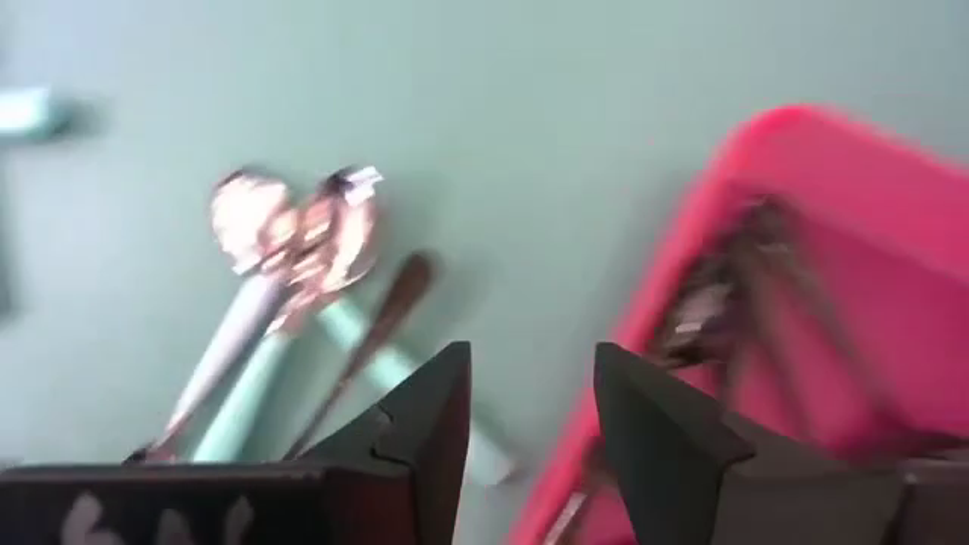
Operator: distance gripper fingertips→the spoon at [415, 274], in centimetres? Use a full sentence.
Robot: The distance from the fingertips to the spoon at [415, 274] is 12.1cm.
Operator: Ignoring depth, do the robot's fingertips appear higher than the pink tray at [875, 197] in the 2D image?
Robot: No.
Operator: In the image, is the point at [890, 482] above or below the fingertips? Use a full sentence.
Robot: In the image, the point at [890, 482] is below the fingertips.
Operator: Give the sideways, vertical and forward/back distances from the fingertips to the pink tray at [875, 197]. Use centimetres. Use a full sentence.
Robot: Relative to the gripper's fingertips, the pink tray at [875, 197] is positioned 12.6cm right, 2.3cm up and 7.4cm forward.
